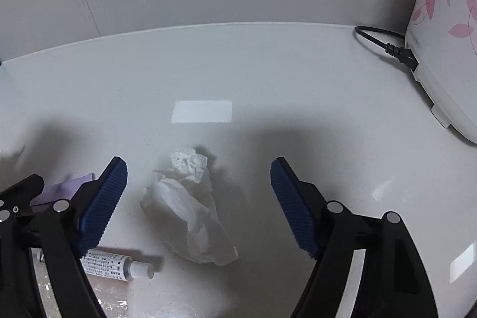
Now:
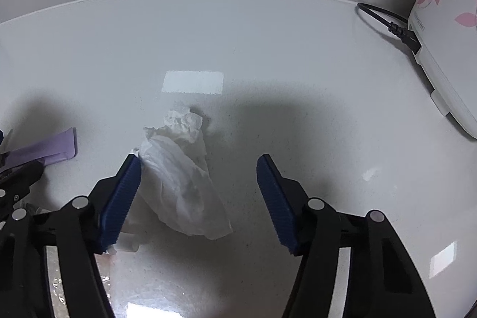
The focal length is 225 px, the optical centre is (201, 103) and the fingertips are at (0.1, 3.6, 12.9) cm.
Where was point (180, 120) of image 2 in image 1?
[187, 161]
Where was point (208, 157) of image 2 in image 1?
[214, 193]
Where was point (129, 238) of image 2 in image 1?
[145, 267]
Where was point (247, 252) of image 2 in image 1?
[253, 277]
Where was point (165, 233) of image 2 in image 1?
[178, 262]
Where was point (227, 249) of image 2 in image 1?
[235, 275]
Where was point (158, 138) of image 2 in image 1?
[166, 181]
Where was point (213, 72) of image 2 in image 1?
[220, 100]
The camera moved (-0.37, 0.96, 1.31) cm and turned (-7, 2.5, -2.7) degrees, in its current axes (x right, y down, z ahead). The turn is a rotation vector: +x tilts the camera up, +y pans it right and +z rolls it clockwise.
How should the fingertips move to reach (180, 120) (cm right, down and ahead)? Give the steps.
Same point in image 1: (187, 161)
Lens distortion: too large to triangulate
Estimated depth ≈ 13.5 cm
Right of the camera = (x - centre x) · depth / focal length = (180 - 201) · 13.5 / 225 = -1.3 cm
Down from the camera = (y - centre y) · depth / focal length = (120 - 103) · 13.5 / 225 = 1.0 cm
Offset = (right, down, depth) - fingertips = (-1.3, 1.0, 13.5) - (0.1, 3.6, 12.9) = (-1.4, -2.6, 0.6) cm
Between the fingers? no
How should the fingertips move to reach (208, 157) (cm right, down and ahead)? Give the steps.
Same point in image 1: (214, 193)
Lens distortion: small
Without the rotation = (214, 193) rotated by (7, -2.5, 2.7) degrees = (200, 163)
Shift in x = 200 - 208 = -8 px, too small to triangulate
Estimated depth ≈ 14.9 cm
Right of the camera = (x - centre x) · depth / focal length = (208 - 201) · 14.9 / 225 = 0.5 cm
Down from the camera = (y - centre y) · depth / focal length = (157 - 103) · 14.9 / 225 = 3.6 cm
Offset = (right, down, depth) - fingertips = (0.5, 3.6, 14.9) - (0.1, 3.6, 12.9) = (0.4, 0.0, 2.0) cm
Between the fingers? no
